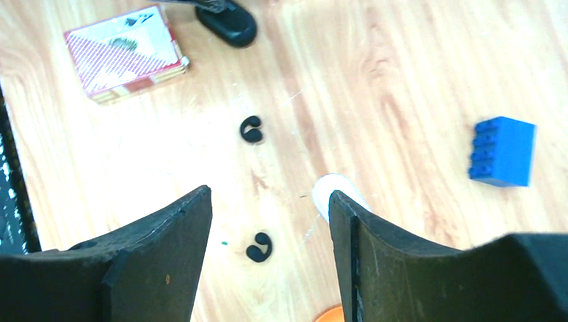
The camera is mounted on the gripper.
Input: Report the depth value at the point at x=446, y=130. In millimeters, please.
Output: 310
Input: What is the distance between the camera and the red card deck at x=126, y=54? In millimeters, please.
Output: 261
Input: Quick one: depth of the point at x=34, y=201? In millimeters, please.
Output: 258
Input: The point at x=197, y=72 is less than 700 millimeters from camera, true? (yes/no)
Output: yes
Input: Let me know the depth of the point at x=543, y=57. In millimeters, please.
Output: 333
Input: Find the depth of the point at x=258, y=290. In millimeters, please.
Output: 270
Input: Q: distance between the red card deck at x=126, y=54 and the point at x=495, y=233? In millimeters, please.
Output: 411
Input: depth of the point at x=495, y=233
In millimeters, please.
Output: 303
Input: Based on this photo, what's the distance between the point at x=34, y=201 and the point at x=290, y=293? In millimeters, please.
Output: 250
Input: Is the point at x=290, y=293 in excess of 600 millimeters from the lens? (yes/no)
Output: no
